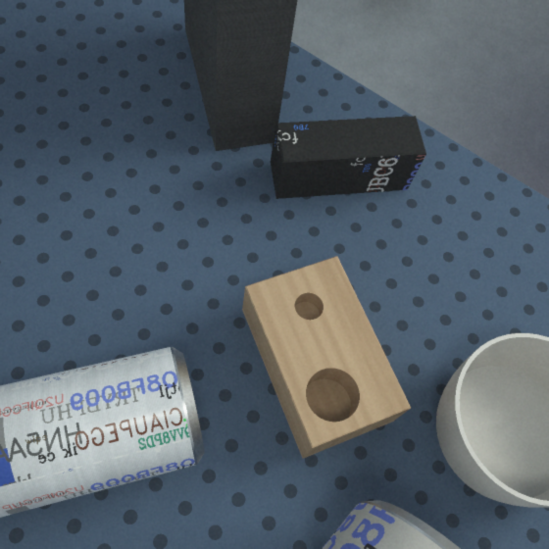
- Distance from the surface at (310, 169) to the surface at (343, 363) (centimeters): 10.9
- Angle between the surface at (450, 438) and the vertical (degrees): 5
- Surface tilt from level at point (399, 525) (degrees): 44
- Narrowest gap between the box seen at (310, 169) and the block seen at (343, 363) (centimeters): 5.4
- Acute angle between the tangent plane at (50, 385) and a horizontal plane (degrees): 38
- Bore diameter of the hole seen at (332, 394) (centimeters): 2.5
